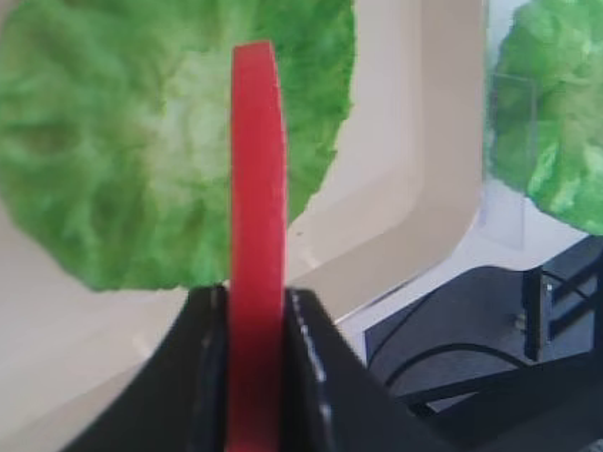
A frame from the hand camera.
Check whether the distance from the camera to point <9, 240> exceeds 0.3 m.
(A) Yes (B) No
B
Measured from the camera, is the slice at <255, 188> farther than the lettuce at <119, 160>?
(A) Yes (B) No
B
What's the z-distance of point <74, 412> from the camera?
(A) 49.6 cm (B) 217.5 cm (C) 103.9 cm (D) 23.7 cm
D
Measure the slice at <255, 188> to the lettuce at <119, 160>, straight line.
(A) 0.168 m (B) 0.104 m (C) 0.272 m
B
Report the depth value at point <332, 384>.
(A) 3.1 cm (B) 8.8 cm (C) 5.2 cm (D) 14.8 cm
B
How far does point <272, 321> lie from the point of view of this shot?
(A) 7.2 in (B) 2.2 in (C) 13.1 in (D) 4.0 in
D
